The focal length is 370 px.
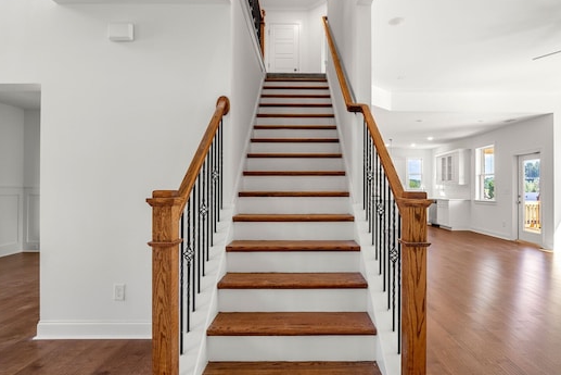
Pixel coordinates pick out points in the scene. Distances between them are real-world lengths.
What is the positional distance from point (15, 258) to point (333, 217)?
6313 millimetres

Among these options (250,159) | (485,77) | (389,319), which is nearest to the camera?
(389,319)

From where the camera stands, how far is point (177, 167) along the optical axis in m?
3.03

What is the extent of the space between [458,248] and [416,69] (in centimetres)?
363

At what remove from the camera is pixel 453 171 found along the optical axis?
37.3 feet

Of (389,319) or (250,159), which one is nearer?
(389,319)

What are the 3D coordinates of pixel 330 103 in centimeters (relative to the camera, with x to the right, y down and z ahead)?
(66, -110, 481)

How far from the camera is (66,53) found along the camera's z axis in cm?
307

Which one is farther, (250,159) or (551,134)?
(551,134)

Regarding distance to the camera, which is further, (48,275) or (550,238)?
(550,238)

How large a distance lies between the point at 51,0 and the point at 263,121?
226 cm

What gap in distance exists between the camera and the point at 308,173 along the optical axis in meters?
3.46

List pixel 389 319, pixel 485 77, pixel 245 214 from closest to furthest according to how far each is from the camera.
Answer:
1. pixel 389 319
2. pixel 245 214
3. pixel 485 77

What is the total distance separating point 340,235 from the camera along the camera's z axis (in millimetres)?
2869

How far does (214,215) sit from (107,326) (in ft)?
4.30

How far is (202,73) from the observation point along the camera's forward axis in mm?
3030

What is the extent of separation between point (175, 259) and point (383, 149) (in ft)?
4.41

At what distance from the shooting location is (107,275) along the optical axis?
10.0ft

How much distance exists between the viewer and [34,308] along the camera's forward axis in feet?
12.8

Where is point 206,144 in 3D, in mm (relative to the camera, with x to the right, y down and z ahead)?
(-445, -265, 2270)

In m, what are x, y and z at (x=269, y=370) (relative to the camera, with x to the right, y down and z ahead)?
(-0.05, 0.97, 1.99)

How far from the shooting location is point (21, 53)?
310 cm

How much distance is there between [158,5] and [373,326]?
9.44ft
